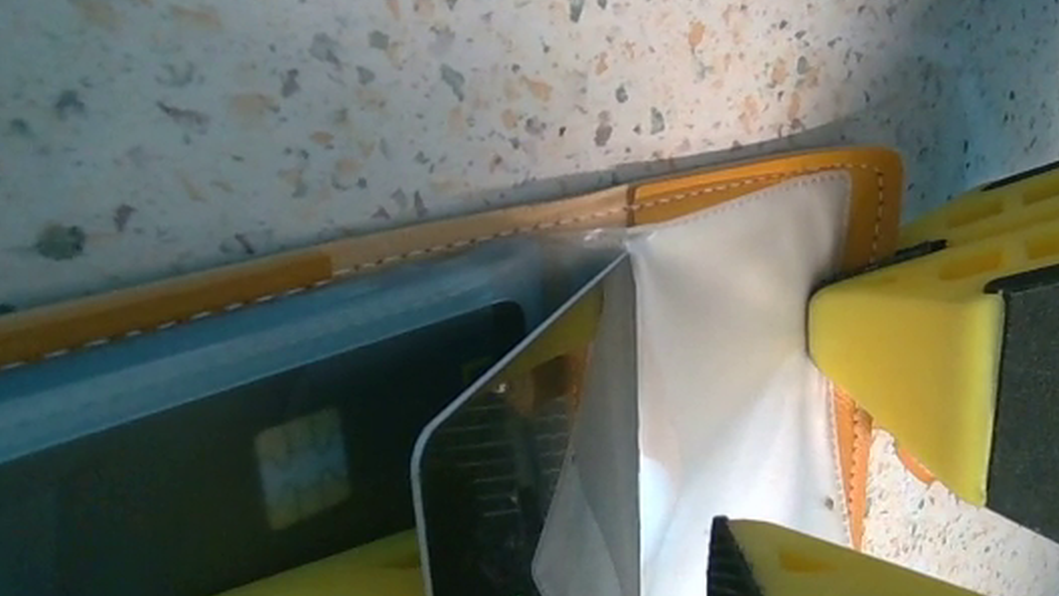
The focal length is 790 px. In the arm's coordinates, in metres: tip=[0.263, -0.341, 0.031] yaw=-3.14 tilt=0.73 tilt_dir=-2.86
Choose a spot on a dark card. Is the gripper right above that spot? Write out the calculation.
Dark card: at (488, 564)
Spot straight below the gripper: (570, 534)
Gap right in the image ≈ -0.016 m
Gap up in the image ≈ 0.007 m (as if seen from straight overhead; perspective puts the point's pixel below the landing spot)
Image right, in the arm's axes = (cos(yaw), sin(yaw)) = (cos(-3.14), sin(-3.14)) = (-1.000, -0.002)
Image up, in the arm's axes = (-sin(yaw), cos(yaw)) = (0.002, -1.000)
Move = gap right * image right + gap up * image up = -0.016 * (-1.000, -0.002) + 0.007 * (0.002, -1.000) = (0.016, -0.007) m
New position = tip + move = (0.263, -0.341) + (0.016, -0.007) = (0.279, -0.348) m
Length of the move = sqrt(0.016^2 + (-0.007)^2) = 0.017 m
Lined up (within 0.02 m)? 0.017 < 0.02, so yes
